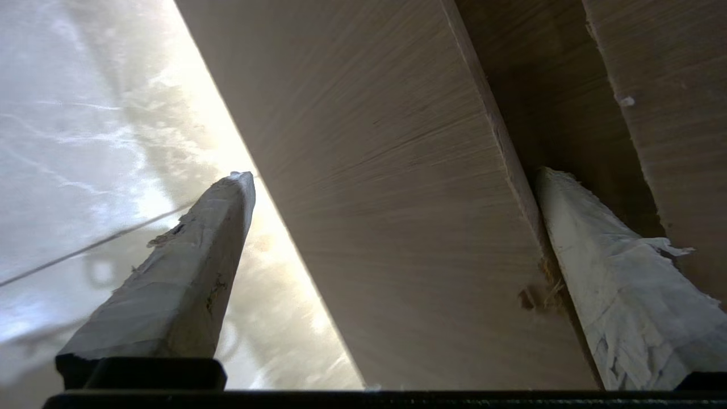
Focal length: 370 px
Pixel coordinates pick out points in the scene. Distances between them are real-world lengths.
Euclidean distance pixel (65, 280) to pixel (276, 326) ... 24.7 centimeters
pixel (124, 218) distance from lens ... 43.5 centimeters
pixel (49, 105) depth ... 41.3 centimeters
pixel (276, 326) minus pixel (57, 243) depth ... 9.6 centimeters
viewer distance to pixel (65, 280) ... 40.4 centimeters
